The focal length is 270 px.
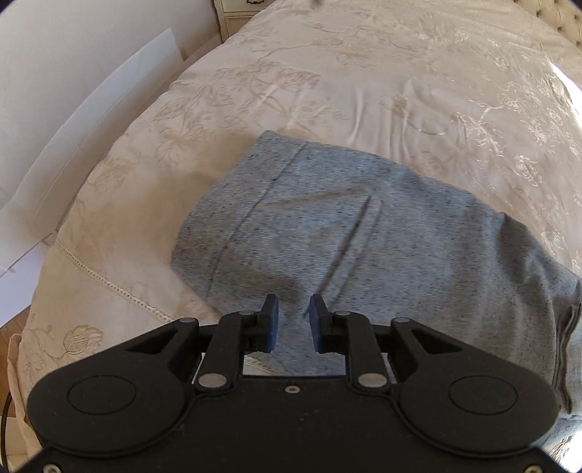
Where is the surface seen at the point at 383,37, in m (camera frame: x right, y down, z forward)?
(0.174, -0.393, 0.402)

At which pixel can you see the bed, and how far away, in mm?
[364,72], 332 mm

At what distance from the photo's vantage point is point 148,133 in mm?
302

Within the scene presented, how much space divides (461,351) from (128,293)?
25.6cm

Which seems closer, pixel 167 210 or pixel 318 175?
pixel 318 175

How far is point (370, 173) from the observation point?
0.208 m

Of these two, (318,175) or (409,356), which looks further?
(318,175)

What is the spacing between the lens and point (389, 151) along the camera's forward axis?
0.894ft

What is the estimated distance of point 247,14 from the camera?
1017 mm

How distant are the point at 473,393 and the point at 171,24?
1417 mm

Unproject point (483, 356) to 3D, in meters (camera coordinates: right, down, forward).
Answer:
(0.056, 0.035, 0.060)

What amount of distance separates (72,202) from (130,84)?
51.7 centimetres

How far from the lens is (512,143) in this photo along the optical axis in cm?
28.6

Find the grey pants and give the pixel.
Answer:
[364, 239]

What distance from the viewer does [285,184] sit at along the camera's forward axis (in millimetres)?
205

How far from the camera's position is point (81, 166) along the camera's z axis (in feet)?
2.435

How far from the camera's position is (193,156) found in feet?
0.905

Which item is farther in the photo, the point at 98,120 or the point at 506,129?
the point at 98,120

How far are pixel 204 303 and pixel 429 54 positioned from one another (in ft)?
1.805
